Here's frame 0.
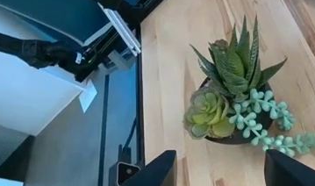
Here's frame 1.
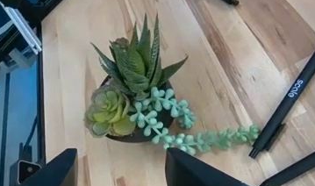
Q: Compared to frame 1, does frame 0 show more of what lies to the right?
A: no
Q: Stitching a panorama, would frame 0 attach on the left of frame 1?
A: yes
